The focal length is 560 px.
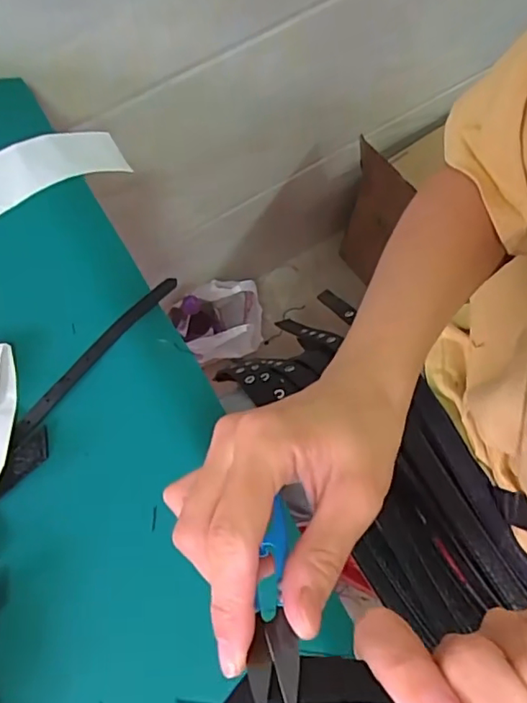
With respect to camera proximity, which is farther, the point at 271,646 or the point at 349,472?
the point at 349,472

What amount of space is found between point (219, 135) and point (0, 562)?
61.8 cm

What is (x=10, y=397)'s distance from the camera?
385 millimetres

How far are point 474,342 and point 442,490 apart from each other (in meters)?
0.12

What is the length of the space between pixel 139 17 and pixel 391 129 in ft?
2.03

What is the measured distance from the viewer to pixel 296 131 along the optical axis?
874 millimetres

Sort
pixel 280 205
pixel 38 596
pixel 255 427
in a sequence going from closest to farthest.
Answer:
pixel 255 427, pixel 38 596, pixel 280 205

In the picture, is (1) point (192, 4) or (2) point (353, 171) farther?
(2) point (353, 171)

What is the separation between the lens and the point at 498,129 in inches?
13.55

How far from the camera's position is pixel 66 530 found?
368 millimetres

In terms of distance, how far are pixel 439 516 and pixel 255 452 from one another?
12.37 inches

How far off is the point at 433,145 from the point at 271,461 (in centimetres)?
98.4

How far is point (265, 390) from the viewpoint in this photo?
0.51 metres

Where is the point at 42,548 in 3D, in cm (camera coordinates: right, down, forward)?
(-14.7, 13.1, 36.0)

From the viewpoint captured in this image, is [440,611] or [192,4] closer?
[440,611]

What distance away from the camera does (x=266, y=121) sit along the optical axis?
819mm

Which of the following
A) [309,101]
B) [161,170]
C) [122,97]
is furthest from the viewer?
[309,101]

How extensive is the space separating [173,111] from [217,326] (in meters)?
0.44

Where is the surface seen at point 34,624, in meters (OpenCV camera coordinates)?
(-0.146, 0.174, 0.342)

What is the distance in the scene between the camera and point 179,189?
0.80m

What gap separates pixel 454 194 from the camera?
35.9 cm

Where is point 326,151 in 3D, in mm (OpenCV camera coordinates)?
(104, -334, 958)

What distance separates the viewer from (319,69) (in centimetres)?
78.7
